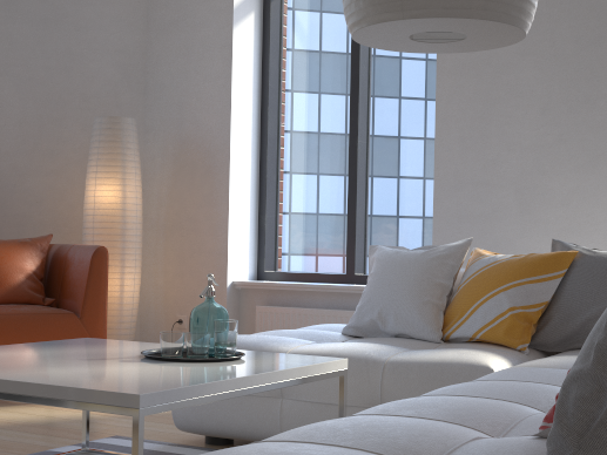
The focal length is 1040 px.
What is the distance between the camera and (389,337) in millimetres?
4395

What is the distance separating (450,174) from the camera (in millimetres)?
5560

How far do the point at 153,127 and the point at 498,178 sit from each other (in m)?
2.26

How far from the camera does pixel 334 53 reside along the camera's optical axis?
644cm

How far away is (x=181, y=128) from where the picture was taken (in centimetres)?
641

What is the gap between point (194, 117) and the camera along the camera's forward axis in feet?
20.9

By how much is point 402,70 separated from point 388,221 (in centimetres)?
89

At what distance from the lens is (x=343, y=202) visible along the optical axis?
6.38 m

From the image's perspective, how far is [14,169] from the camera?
6.32 m

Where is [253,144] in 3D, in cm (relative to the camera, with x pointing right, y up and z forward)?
(-31, 51, 646)

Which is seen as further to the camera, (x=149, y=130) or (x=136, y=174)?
(x=149, y=130)

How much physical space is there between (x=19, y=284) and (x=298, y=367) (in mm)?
2712

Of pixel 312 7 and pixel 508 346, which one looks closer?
pixel 508 346

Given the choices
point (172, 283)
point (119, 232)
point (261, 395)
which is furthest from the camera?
point (172, 283)

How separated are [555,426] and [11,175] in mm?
5240

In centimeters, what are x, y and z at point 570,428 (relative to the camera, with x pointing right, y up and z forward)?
(40, -30, 158)

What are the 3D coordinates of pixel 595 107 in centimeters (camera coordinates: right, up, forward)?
(144, 59, 521)

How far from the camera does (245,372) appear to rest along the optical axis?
9.52ft

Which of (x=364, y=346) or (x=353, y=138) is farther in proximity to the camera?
(x=353, y=138)

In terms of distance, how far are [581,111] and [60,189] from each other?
313 centimetres

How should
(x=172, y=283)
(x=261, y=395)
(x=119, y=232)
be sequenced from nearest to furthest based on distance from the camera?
(x=261, y=395) → (x=119, y=232) → (x=172, y=283)

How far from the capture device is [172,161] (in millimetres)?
6440

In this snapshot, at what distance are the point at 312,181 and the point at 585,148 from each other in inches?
72.7
